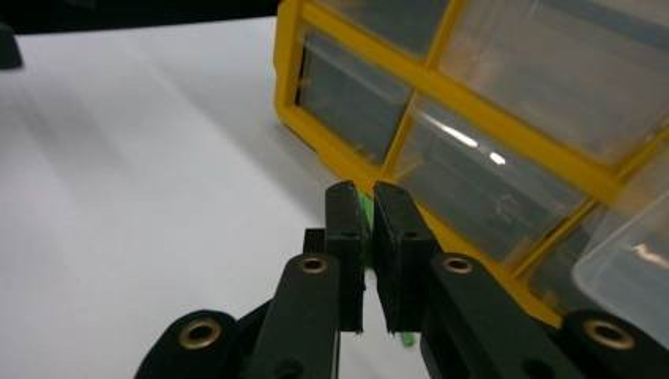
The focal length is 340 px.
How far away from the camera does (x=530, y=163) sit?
0.192 meters

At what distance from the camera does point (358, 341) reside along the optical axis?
206 mm

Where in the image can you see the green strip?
(366, 212)

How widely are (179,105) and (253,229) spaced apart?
0.567 feet

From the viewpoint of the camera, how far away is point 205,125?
0.326 meters

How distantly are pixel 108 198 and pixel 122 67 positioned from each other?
0.647 ft

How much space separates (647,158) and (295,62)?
0.828 feet

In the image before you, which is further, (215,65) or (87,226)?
(215,65)

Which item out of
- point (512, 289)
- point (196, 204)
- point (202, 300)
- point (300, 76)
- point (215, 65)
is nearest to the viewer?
point (202, 300)

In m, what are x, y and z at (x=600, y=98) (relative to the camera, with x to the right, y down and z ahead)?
(0.129, -0.044, 0.165)

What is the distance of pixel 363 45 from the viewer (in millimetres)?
246

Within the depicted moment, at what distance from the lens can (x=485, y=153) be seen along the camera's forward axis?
8.15 inches

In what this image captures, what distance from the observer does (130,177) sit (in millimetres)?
260

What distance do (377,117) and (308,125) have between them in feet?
0.248

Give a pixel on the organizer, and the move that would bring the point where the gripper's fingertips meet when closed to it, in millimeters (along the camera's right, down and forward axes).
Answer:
[505,149], offset (92, -30, 88)

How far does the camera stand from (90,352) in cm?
17.3

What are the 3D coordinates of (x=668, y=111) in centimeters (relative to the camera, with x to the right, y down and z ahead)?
(14.6, -3.4, 14.9)

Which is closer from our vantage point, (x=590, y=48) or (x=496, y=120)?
(x=590, y=48)

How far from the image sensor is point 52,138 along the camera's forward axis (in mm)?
272
